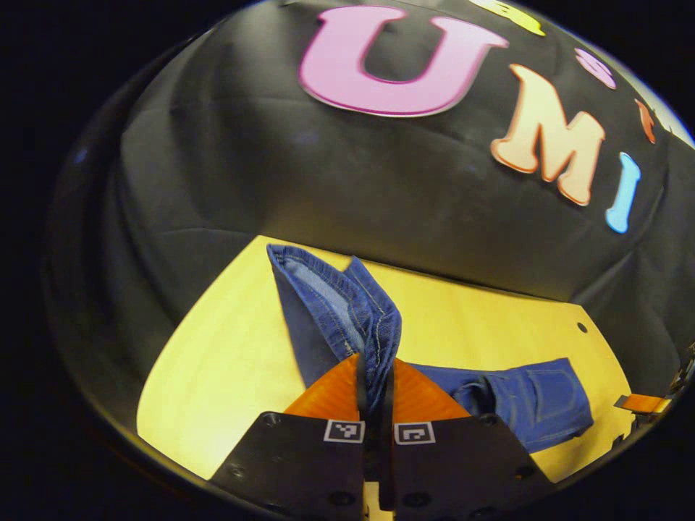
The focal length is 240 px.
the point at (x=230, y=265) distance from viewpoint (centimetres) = 43
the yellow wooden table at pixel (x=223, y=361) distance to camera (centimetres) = 25
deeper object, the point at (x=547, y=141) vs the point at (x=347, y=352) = point at (x=547, y=141)
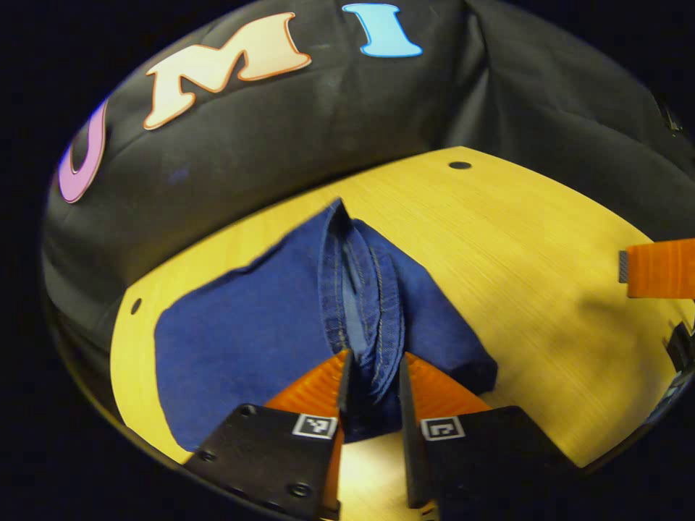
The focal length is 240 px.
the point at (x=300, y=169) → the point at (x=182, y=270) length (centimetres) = 32
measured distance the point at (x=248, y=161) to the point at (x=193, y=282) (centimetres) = 25
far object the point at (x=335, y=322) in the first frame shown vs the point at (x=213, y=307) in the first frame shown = point at (x=213, y=307) in the first frame shown
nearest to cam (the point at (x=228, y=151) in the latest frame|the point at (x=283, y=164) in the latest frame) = point at (x=228, y=151) in the latest frame
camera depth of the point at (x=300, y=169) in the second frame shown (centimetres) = 39
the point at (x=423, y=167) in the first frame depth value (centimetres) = 35
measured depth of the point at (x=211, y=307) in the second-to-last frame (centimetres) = 33
